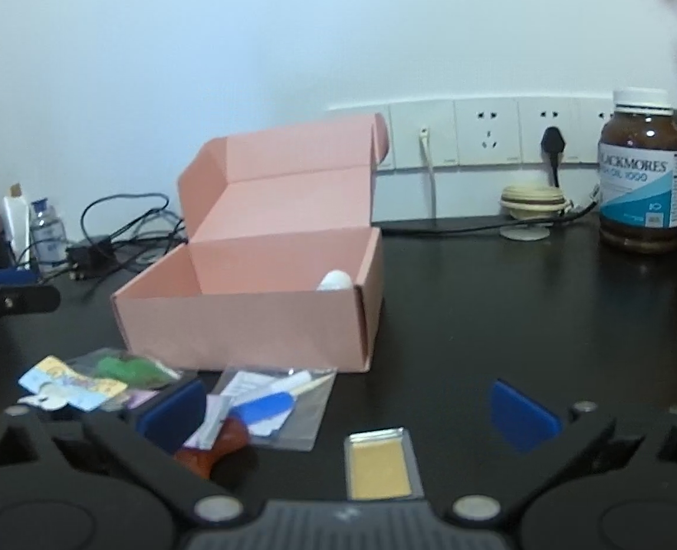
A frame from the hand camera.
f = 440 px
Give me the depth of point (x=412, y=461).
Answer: About 18.2 centimetres
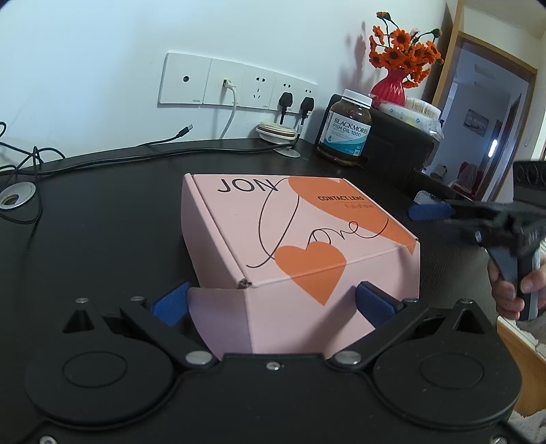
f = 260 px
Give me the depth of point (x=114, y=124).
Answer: About 32.5 centimetres
